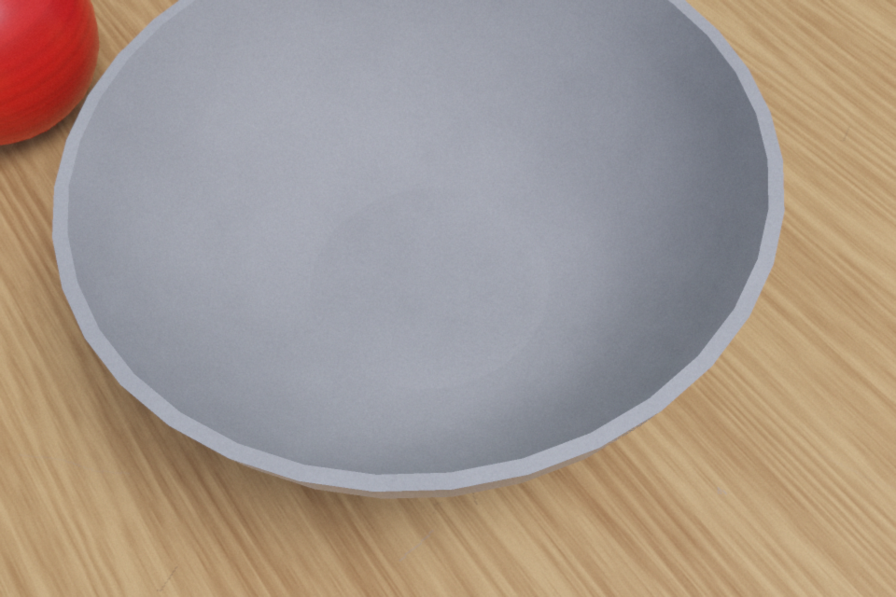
The bowl seen at (417, 229) is how far from the camera? Use a full sentence.
Answer:
From the lens, the bowl seen at (417, 229) is about 25.2 centimeters away.
Is the point at (745, 83) nearer to the camera than the point at (841, 41), or the other way round? Use a full sentence.
Answer:
From the camera's viewpoint, the closer of the point at (841, 41) and the point at (745, 83) is the point at (745, 83).
i need the depth for the point at (621, 459)
Use a full sentence.
Answer:
The distance from the camera to the point at (621, 459) is 22.0 centimeters.
If I'm looking through this camera, how far away is the point at (628, 144)? Use a full sentence.
Answer:
The range from the camera to the point at (628, 144) is 24.0 centimeters.
distance camera the point at (589, 338)
Use a full sentence.
Answer:
The camera is separated from the point at (589, 338) by 22.8 centimeters.
From this vantage point, how far off is the point at (432, 97)? Use a full sentence.
Answer:
The z-distance from the camera to the point at (432, 97) is 26.0 centimeters.
